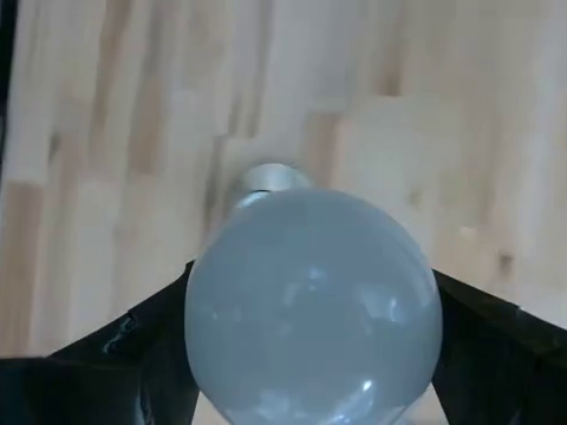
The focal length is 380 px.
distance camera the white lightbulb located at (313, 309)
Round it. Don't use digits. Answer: eight centimetres
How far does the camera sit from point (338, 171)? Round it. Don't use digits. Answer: thirty-seven centimetres
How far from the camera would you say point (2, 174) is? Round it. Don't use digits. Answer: forty-one centimetres
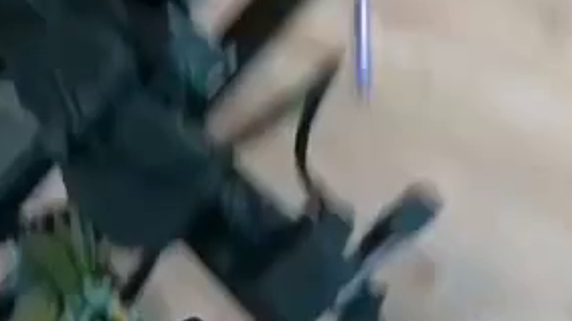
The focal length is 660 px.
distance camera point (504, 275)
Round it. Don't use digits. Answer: forty-one centimetres
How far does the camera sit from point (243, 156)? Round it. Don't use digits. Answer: sixty-three centimetres
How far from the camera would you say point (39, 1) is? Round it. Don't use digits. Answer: thirty-three centimetres
